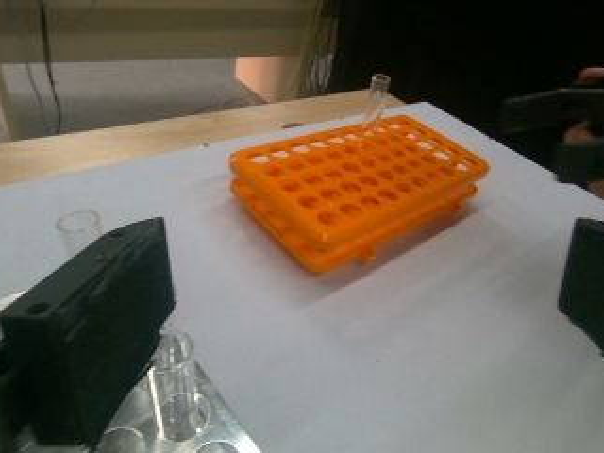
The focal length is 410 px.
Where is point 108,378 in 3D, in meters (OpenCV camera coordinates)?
(-0.032, 0.025, 0.070)

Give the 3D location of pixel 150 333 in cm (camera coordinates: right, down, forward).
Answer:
(-3.0, 2.1, 8.2)

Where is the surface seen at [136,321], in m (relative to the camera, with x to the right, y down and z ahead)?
(-0.031, 0.018, 0.078)

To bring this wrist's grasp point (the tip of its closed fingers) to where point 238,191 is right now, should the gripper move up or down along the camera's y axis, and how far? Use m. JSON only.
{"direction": "up", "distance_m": 0.031}

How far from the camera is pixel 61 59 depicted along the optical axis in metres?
1.34

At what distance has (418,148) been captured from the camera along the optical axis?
414 millimetres

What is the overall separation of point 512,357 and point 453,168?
185mm

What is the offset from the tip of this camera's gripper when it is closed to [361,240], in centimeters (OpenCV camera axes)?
(3.2, 0.9, 21.3)

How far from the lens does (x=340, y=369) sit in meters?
0.26

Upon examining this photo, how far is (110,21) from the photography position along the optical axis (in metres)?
1.36

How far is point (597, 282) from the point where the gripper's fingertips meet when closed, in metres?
0.06

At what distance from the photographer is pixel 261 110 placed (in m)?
0.57

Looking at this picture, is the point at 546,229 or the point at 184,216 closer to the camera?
the point at 184,216

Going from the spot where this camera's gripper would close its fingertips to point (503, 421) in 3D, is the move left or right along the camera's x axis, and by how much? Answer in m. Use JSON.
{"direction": "right", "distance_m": 0.109}

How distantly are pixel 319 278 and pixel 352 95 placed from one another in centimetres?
45.2

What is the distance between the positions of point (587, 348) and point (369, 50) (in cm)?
134.4

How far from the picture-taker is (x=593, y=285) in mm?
82

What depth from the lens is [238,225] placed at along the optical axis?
34.8 centimetres

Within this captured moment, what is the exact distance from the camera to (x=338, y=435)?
22.5cm

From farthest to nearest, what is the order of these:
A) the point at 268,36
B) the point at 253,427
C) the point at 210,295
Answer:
the point at 268,36 → the point at 210,295 → the point at 253,427

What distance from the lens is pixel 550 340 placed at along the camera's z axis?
0.30 metres

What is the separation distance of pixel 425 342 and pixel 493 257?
14.0 centimetres

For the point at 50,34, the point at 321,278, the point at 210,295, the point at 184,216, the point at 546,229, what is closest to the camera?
the point at 210,295

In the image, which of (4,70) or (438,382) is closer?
(438,382)

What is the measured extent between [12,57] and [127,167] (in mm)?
1227

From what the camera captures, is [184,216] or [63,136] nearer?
[184,216]

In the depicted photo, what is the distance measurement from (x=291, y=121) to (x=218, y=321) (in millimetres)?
356
